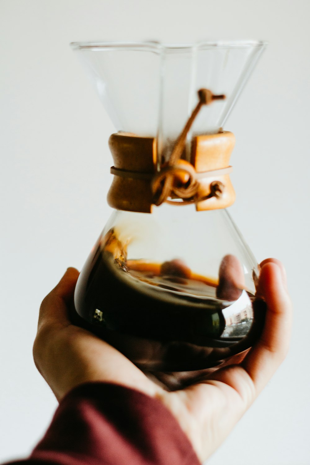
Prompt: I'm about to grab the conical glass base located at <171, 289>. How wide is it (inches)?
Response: 5.0

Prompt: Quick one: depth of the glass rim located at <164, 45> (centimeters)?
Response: 42.5

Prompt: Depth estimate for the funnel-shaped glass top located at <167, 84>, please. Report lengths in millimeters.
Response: 445

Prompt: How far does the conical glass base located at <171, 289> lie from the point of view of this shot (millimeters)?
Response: 469

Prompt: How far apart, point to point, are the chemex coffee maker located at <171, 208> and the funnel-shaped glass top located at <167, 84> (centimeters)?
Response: 8.4

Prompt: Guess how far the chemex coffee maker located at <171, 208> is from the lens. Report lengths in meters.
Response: 0.470

